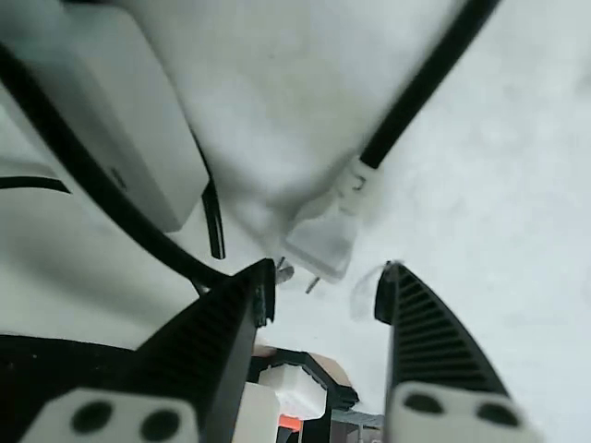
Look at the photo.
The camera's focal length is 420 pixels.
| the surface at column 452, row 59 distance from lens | 0.081 m. |
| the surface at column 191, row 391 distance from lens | 0.083 m. |
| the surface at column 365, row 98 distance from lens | 0.092 m. |
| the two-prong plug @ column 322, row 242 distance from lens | 0.121 m. |
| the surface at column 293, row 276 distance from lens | 0.157 m. |
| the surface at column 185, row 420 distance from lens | 0.071 m. |
